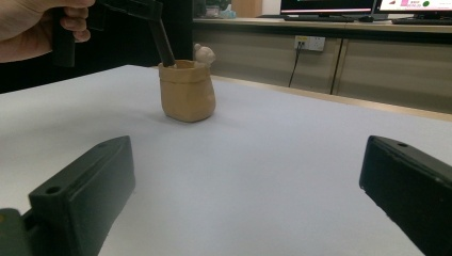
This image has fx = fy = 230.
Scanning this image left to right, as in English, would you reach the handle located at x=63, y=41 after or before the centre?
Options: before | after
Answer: before
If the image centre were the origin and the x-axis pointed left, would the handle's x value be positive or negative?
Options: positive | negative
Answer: positive
